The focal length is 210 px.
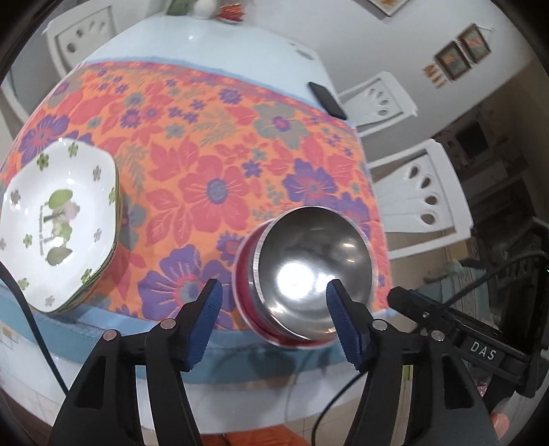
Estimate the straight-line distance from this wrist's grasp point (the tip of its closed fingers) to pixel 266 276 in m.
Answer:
0.041

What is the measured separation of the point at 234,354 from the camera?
0.685 ft

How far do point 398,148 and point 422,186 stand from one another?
3.504ft

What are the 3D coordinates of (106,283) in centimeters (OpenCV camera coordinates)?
(-17.7, 5.8, 16.9)

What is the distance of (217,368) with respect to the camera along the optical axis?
0.195 meters

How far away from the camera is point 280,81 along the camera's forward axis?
0.460 m

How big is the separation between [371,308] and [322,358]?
4.81 inches

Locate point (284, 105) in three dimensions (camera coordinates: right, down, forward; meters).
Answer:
(0.027, -0.269, 0.404)

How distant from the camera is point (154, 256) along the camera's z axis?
0.674 feet

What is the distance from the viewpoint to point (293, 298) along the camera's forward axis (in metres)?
0.177

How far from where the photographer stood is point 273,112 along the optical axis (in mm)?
380

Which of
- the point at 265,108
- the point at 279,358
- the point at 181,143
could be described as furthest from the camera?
the point at 265,108

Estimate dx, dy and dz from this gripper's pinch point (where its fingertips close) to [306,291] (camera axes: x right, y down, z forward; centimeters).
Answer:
(3.1, 2.1, 5.3)

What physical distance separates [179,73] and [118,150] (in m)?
0.233

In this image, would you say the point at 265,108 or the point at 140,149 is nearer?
the point at 140,149

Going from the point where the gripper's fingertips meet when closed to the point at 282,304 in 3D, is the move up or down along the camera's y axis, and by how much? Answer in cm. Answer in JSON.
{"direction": "down", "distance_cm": 2.8}

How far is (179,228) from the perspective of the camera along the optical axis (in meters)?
0.231

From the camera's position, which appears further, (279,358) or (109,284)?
(279,358)

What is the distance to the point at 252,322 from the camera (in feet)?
0.566

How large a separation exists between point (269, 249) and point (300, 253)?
3.2cm

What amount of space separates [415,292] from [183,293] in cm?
22.2

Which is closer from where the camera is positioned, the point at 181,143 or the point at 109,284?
the point at 109,284

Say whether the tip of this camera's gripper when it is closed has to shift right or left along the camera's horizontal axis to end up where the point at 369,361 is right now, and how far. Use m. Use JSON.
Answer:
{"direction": "right", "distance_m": 0.036}

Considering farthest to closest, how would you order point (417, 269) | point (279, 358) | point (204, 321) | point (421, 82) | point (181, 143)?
point (417, 269)
point (421, 82)
point (181, 143)
point (279, 358)
point (204, 321)

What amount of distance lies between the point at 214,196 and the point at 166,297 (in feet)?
0.453

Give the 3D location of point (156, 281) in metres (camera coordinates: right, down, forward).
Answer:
(-0.124, 0.056, 0.197)

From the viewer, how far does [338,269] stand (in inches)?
7.70
